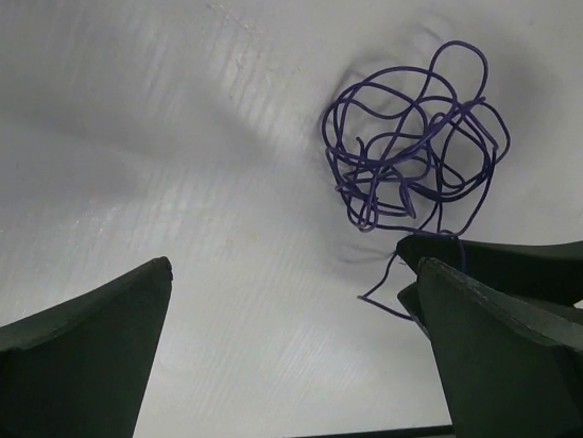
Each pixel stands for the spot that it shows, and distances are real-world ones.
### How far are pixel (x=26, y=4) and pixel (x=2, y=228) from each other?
0.078 m

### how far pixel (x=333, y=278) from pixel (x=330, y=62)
0.119 m

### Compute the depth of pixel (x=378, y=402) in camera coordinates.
0.326 m

